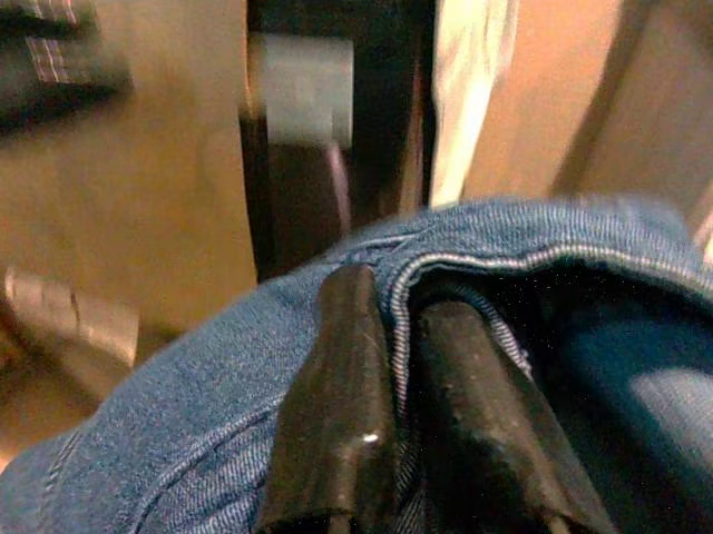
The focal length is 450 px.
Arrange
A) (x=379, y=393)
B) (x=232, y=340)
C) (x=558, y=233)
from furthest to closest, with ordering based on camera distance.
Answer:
(x=232, y=340)
(x=558, y=233)
(x=379, y=393)

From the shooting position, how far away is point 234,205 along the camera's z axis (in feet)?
0.985

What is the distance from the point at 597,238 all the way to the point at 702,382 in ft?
0.086

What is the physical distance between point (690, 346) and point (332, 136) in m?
0.225

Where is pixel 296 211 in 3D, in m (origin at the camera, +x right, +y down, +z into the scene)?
(-0.039, -0.034, 0.308)

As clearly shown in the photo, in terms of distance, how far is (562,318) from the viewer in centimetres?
8.4

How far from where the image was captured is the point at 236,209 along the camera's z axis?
30.3 cm

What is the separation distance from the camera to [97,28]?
254mm

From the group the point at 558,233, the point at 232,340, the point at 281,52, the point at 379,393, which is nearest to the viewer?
the point at 379,393

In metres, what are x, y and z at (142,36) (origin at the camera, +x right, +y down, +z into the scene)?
(-0.117, -0.125, 0.249)

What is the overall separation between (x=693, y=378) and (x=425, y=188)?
0.223 m

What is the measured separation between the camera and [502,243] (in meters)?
0.081

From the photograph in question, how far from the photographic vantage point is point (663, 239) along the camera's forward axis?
0.259ft

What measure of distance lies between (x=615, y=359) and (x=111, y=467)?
107 mm

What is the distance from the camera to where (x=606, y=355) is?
75mm

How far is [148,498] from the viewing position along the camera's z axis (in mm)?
88

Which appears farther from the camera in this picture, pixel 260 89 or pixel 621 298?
pixel 260 89

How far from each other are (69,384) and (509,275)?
952mm

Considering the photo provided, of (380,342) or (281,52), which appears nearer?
(380,342)

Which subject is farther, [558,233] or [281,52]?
[281,52]

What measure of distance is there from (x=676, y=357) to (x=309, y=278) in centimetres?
7.9

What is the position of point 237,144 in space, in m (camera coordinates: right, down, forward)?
(-0.070, -0.071, 0.272)

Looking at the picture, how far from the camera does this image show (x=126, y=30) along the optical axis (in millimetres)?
250
